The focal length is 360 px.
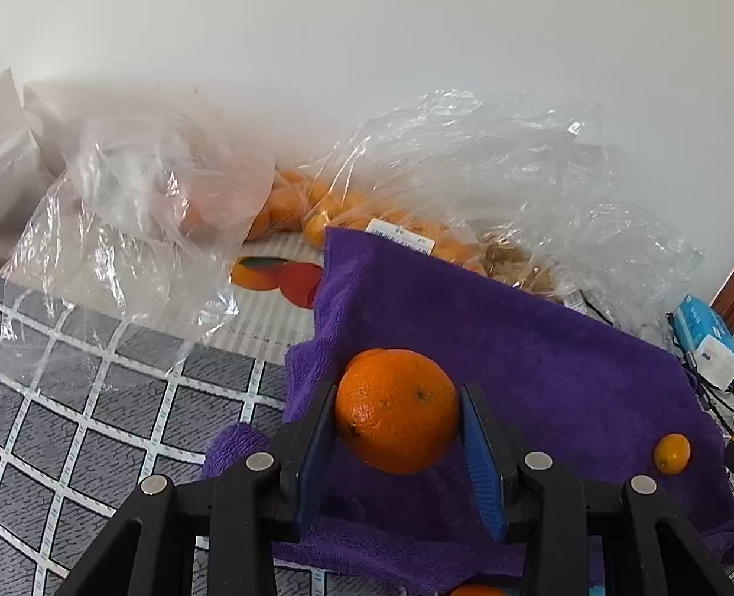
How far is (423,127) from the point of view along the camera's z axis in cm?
29.2

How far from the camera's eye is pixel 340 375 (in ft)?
0.56

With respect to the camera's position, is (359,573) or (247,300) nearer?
(359,573)

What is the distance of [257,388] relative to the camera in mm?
181

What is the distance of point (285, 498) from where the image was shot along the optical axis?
6.7 centimetres

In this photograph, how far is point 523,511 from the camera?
60 mm

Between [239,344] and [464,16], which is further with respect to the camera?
[464,16]

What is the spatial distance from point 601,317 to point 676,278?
0.14 metres

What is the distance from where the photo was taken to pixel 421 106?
0.913 ft

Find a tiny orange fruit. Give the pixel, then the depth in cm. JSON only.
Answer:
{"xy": [671, 454], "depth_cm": 18.1}

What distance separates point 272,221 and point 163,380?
178mm

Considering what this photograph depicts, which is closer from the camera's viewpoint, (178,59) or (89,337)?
(89,337)

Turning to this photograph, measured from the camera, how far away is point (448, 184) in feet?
1.05

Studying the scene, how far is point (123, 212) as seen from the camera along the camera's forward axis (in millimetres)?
198

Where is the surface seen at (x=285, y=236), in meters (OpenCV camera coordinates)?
(-0.073, -0.054, 0.315)

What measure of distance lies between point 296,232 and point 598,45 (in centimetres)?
37.7

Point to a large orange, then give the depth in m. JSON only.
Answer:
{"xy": [396, 410], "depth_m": 0.097}

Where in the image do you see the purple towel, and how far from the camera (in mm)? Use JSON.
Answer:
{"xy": [552, 357], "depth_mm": 269}

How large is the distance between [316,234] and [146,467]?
0.22 metres

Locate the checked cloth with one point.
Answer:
(49, 422)

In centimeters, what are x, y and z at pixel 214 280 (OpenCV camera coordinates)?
(-8.2, -0.9, 18.3)
